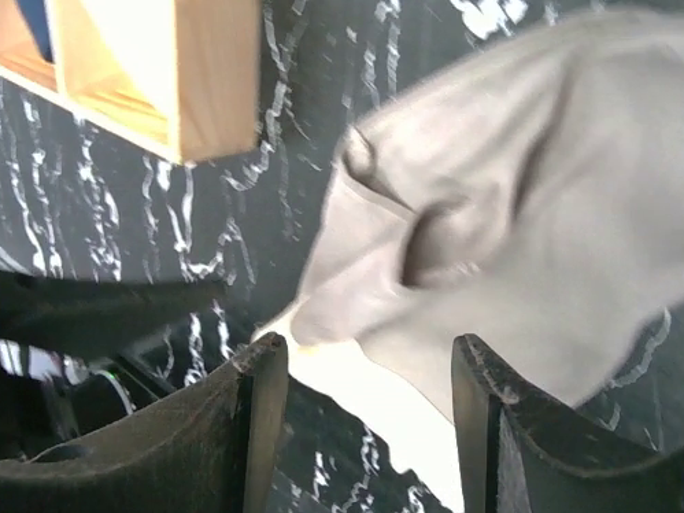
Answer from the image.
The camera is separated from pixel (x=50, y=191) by 54.3 cm.
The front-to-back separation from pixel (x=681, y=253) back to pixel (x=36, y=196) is 38.8 cm.
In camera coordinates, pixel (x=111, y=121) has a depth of 33.1 cm.
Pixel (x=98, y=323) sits 25.2 cm from the camera.
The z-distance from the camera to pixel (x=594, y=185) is 20.3 cm.
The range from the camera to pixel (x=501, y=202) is 23.1 cm.
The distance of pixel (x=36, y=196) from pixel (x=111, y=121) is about 28.6 cm.
